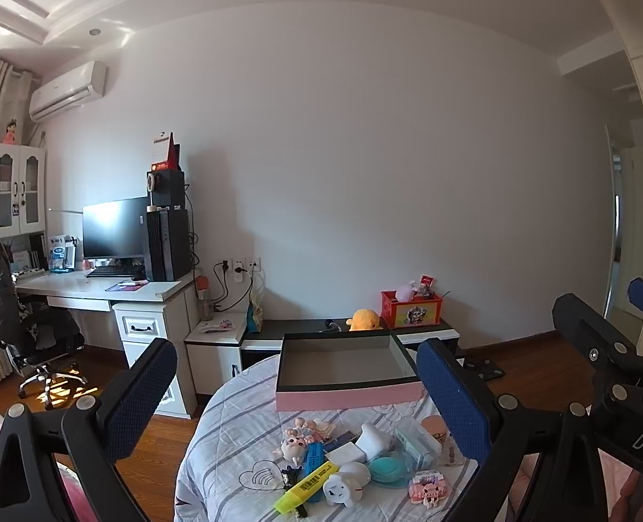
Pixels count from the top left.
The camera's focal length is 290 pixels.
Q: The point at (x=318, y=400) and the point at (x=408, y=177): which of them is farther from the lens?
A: the point at (x=408, y=177)
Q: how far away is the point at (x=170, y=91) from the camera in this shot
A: approx. 1.48 metres
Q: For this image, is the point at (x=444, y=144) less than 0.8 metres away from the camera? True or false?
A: false
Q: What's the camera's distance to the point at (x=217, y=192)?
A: approx. 1.61 metres
